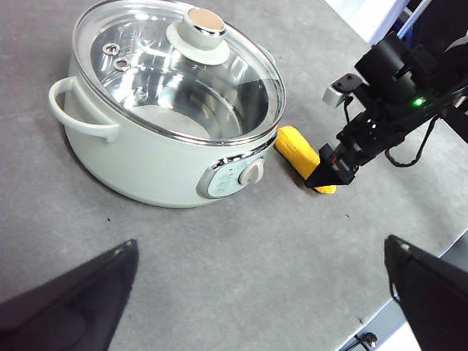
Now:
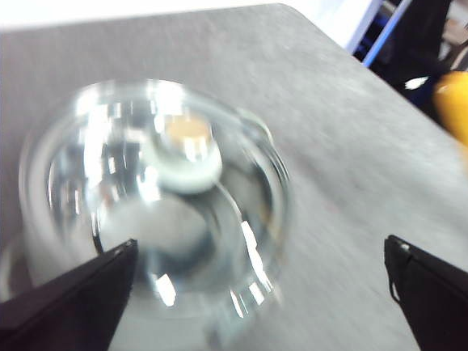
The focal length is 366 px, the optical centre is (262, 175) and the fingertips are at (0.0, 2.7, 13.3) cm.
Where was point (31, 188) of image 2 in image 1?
[80, 47]
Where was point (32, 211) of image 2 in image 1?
[81, 60]
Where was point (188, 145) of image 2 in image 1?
[205, 31]
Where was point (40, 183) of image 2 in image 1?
[87, 46]
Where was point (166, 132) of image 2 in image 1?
[190, 17]
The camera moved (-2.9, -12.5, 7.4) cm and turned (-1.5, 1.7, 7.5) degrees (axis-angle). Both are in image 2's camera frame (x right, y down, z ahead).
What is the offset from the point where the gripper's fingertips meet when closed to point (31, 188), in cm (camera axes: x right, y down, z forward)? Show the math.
Match in image 1: (80, 47)
Lens distortion: small
Without the rotation = (80, 47) rotated by (1.5, -1.7, -7.5) degrees = (48, 60)
Disparity in y = 60 − 188 = -128 px
Pixels from centre = 60 − 175 = -115 px
Depth = (focal length × move down − pixels from centre × move ahead) ÷ disparity = (366 × (-12.5) − (-115) × 7.4) ÷ (-128) = (-4575 − (-851)) ÷ (-128) = -3724 ÷ (-128) = 29.1 cm
Right of the camera ≈ -18.2 cm
Down from the camera ≈ 1.1 cm
Offset = (right, down, depth) − fingertips = (-18.2, 1.1, 29.1) − (0.0, 2.7, 13.3) = (-18.2, -1.6, 15.8) cm
Between the fingers? no
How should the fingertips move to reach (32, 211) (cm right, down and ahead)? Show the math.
Match in image 1: (81, 60)
Lens distortion: small
Without the rotation = (81, 60) rotated by (1.5, -1.7, -7.5) degrees = (51, 73)
Disparity in y = 73 − 211 = -138 px
Pixels from centre = 73 − 175 = -102 px
Depth = (focal length × move down − pixels from centre × move ahead) ÷ disparity = (366 × (-12.5) − (-102) × 7.4) ÷ (-138) = (-4575 − (-754.8)) ÷ (-138) = -3820.2 ÷ (-138) = 27.7 cm
Right of the camera ≈ -17.2 cm
Down from the camera ≈ 2.7 cm
Offset = (right, down, depth) − fingertips = (-17.2, 2.7, 27.7) − (0.0, 2.7, 13.3) = (-17.2, 0.0, 14.4) cm
Between the fingers? no
